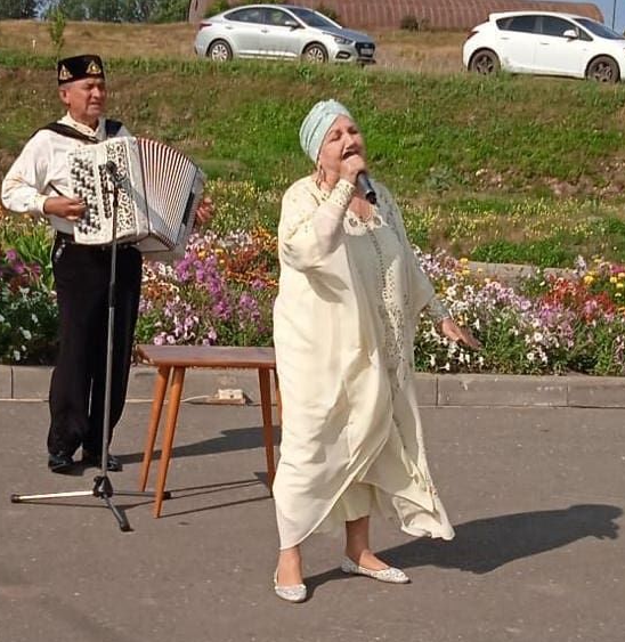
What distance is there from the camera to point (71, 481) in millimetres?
7962

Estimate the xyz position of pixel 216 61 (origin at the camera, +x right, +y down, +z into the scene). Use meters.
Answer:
(-1.77, -4.78, 30.64)

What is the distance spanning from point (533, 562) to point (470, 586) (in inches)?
19.6

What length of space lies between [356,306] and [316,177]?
1.60ft

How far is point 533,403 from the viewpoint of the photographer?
34.3ft

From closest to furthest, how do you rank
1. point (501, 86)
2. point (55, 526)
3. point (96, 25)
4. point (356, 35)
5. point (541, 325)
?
point (55, 526) < point (541, 325) < point (501, 86) < point (356, 35) < point (96, 25)

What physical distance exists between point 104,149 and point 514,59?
26.2 metres

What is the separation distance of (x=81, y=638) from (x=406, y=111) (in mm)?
22885

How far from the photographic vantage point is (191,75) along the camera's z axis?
97.1 feet

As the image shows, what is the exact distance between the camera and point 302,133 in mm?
5997

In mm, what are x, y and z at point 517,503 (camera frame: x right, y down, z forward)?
(971, 866, 7864)

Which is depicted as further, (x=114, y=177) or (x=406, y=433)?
(x=114, y=177)

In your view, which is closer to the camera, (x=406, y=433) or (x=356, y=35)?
(x=406, y=433)

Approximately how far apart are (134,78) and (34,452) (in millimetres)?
21698

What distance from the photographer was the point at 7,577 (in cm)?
630

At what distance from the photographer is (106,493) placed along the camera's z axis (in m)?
7.36

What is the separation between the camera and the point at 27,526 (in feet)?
23.2

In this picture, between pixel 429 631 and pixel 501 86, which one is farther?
pixel 501 86

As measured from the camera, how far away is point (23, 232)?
1352 centimetres

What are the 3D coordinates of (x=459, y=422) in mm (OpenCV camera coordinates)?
(864, 599, 9782)

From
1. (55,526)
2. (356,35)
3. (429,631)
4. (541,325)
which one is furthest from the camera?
(356,35)

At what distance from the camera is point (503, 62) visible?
109ft

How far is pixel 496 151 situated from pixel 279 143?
3.39 m
